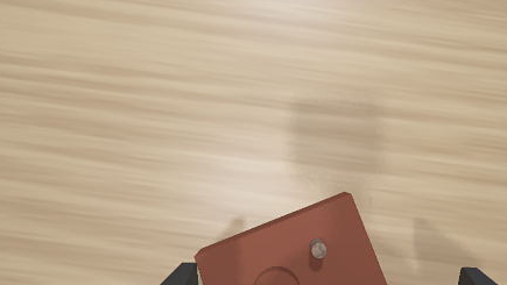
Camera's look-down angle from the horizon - 85°
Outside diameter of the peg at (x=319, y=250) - 0.7 cm
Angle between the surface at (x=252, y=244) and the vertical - 90°
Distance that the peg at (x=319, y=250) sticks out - 1.3 cm
